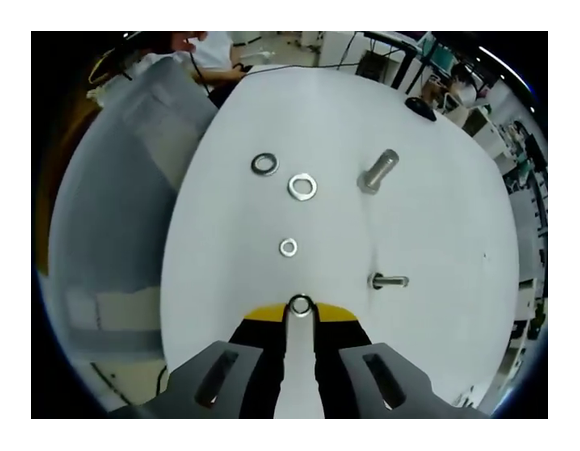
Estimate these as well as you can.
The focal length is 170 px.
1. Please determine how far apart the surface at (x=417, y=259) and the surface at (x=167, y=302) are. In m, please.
0.329 m
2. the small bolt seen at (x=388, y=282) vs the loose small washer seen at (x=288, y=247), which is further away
the loose small washer
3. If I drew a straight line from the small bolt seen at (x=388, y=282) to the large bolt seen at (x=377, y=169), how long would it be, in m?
0.118 m
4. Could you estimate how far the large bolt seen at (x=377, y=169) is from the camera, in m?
0.165 m
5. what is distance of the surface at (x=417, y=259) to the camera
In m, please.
0.184 m
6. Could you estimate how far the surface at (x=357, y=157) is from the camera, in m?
0.218 m
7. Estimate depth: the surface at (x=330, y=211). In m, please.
0.194 m
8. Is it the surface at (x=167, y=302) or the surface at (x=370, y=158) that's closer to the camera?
the surface at (x=167, y=302)
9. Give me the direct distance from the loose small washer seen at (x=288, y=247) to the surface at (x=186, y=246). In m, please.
0.123 m
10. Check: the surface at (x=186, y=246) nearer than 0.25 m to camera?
yes
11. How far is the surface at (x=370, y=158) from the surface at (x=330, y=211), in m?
0.111 m
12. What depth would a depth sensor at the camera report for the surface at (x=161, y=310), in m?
0.150 m
